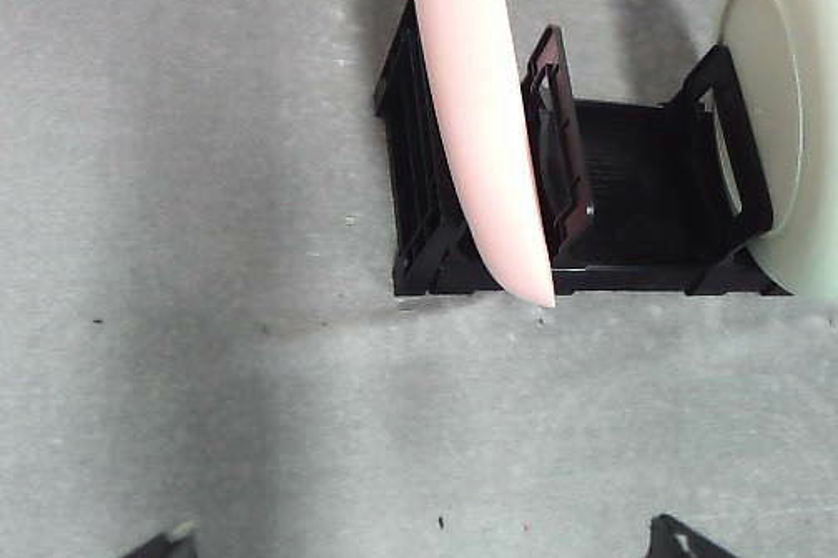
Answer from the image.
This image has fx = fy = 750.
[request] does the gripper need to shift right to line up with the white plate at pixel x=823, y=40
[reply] yes
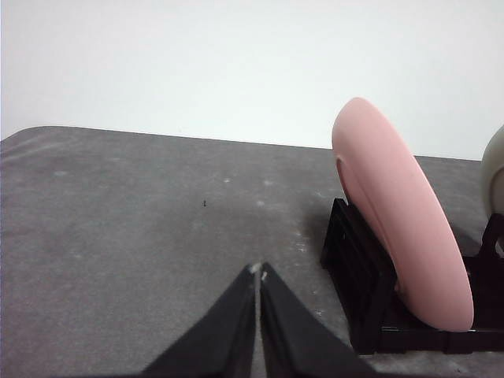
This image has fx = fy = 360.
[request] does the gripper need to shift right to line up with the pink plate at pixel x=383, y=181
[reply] yes
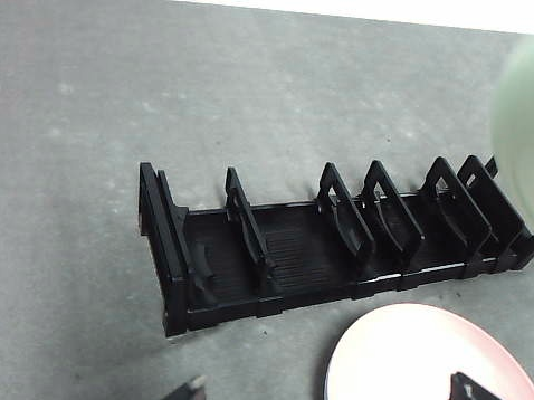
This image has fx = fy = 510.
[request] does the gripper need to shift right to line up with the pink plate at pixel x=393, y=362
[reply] yes
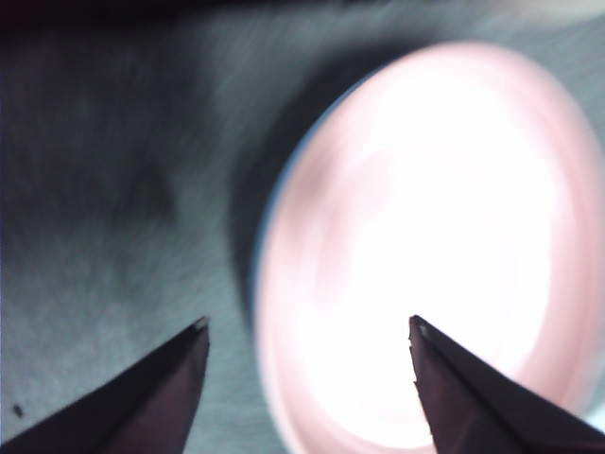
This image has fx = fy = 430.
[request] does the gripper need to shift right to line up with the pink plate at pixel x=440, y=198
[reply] yes
